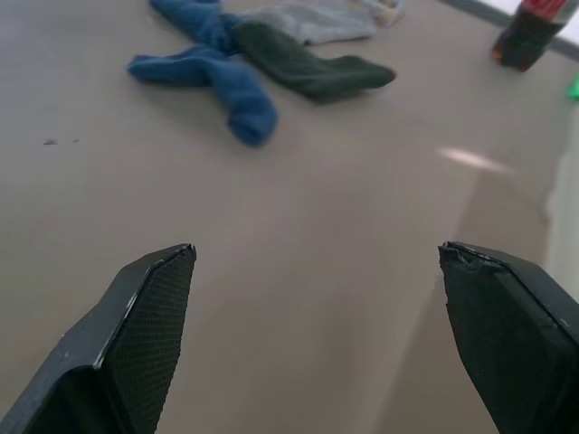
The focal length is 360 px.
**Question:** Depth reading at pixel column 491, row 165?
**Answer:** 33.3 cm.

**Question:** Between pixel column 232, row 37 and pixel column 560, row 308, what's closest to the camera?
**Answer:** Pretty sure it's pixel column 560, row 308.

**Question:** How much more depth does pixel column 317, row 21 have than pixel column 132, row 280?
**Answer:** Approximately 34.2 cm.

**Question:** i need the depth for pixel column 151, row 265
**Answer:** It's about 7.8 cm away.

